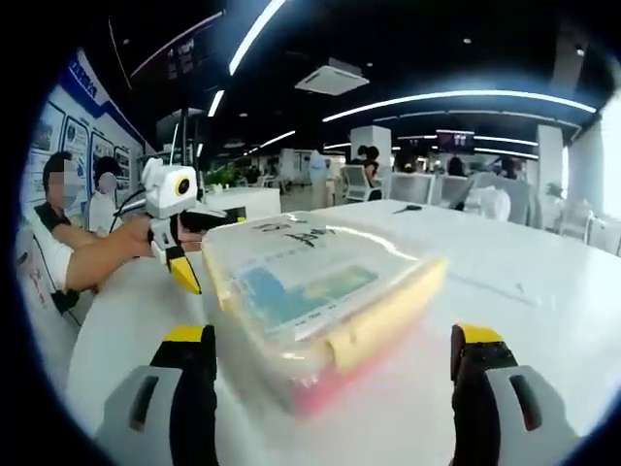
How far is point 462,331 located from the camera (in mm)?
85

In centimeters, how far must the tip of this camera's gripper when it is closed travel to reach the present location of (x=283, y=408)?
8.5

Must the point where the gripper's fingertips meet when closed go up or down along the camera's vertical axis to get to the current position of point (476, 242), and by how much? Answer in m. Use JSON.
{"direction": "up", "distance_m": 0.046}

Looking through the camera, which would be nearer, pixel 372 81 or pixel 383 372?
pixel 383 372

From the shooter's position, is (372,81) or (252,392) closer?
(252,392)

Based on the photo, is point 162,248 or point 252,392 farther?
point 162,248

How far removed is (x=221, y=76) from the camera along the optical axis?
49.2cm

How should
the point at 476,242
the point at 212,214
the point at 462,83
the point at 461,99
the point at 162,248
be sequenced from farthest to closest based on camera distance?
1. the point at 461,99
2. the point at 462,83
3. the point at 476,242
4. the point at 212,214
5. the point at 162,248

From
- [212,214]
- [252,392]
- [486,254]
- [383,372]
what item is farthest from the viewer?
[486,254]

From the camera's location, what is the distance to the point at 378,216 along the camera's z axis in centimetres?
72.0

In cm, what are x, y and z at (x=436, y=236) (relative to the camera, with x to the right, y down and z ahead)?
(26.7, -0.6, 47.8)

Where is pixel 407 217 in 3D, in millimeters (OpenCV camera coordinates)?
(263, -71, 681)

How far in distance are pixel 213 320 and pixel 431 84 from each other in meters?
4.248

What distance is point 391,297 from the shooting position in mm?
117

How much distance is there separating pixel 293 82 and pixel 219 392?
3997 millimetres

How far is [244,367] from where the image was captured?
0.146 meters

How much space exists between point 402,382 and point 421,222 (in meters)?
0.563

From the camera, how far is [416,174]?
169.4 cm

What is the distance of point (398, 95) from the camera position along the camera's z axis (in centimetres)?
331.4

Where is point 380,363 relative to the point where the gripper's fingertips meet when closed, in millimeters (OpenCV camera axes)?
(32, 54, 26)

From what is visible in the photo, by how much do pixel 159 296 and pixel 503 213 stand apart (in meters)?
1.397

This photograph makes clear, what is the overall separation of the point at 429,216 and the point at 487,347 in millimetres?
702

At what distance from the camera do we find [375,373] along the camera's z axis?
5.66 inches

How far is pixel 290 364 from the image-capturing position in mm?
81

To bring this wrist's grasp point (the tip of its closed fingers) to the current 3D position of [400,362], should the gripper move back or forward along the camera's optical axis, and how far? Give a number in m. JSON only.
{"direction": "forward", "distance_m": 0.024}

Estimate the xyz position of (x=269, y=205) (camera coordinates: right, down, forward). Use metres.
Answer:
(-0.626, -0.340, 2.037)

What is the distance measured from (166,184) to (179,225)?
0.246 ft
